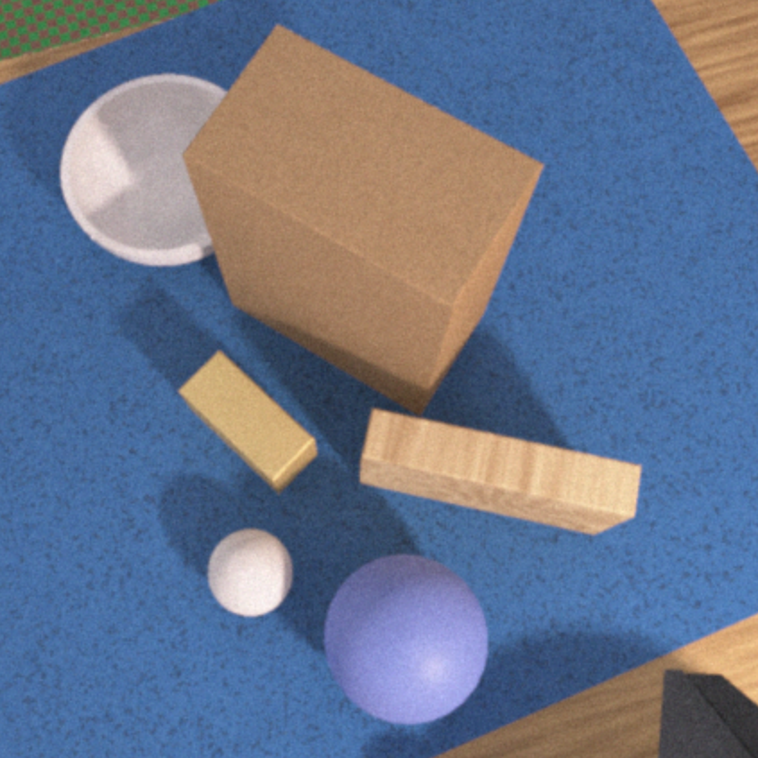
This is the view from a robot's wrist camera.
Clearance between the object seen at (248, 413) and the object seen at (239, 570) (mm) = 20
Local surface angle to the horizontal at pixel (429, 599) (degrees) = 30
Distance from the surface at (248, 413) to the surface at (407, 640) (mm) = 120
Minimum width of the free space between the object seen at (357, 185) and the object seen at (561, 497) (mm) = 16
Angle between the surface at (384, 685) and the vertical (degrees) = 51
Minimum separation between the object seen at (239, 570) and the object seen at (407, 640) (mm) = 21
